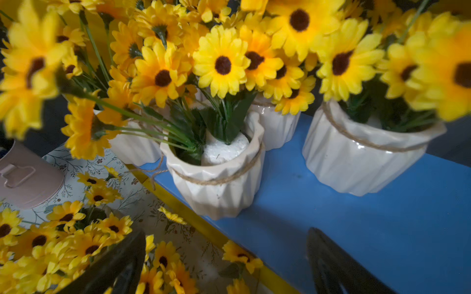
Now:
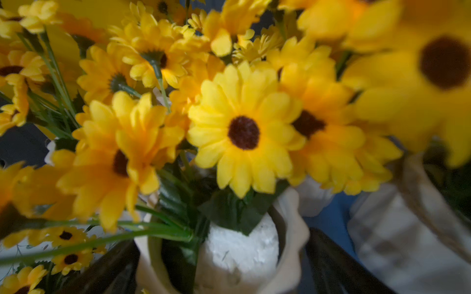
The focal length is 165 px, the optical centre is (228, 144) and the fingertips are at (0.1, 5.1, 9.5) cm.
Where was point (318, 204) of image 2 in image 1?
[280, 135]
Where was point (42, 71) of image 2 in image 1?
[83, 39]
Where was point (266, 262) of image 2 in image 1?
[241, 151]
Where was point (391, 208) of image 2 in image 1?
[319, 123]
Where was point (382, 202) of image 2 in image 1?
[316, 123]
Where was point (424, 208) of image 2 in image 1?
[332, 116]
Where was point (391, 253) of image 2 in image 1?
[320, 151]
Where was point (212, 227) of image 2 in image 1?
[207, 142]
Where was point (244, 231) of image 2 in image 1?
[228, 139]
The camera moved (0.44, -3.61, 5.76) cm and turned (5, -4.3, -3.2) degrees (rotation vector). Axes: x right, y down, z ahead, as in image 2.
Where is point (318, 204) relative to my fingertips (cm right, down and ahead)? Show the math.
In image 1: (280, 135)
Lens distortion: small, but non-square pixels can throw off triangulation
Depth ≈ 14.0 cm
Right of the camera ≈ 7.7 cm
Down from the camera ≈ 4.8 cm
From the fingertips = (right, down, depth) − fingertips = (7.7, 4.8, 14.0) − (0.1, 5.1, 9.5) = (7.6, -0.3, 4.5) cm
Between the fingers? no
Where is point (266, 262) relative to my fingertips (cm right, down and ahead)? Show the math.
In image 1: (241, 151)
Lens distortion: small
With the camera's turn undone = (241, 151) rotated by (-5, 4.3, 3.2) degrees = (253, 167)
Parallax in y = 167 − 262 = -95 px
Pixels from centre = 167 − 144 = 23 px
Depth = (focal length × move down − pixels from centre × move ahead) / parallax = (165 × (-3.61) − 23 × 5.76) / (-95) = (-595.65 − 132.48) / (-95) = -728.13 / (-95) = 7.7 cm
Right of the camera ≈ 1.8 cm
Down from the camera ≈ 5.1 cm
From the fingertips = (right, down, depth) − fingertips = (1.8, 5.1, 7.7) − (0.1, 5.1, 9.5) = (1.7, 0.0, -1.8) cm
Between the fingers? yes
